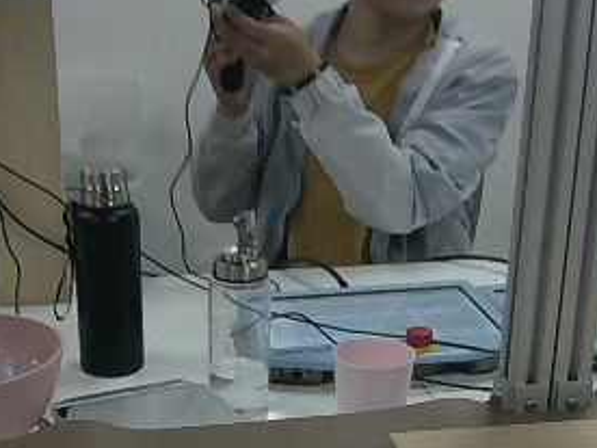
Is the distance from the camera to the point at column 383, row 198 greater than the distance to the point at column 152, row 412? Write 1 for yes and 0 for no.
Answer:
1
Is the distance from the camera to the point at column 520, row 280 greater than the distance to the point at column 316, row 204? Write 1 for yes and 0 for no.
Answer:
0
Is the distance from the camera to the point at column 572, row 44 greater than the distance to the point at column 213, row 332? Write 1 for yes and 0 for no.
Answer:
0
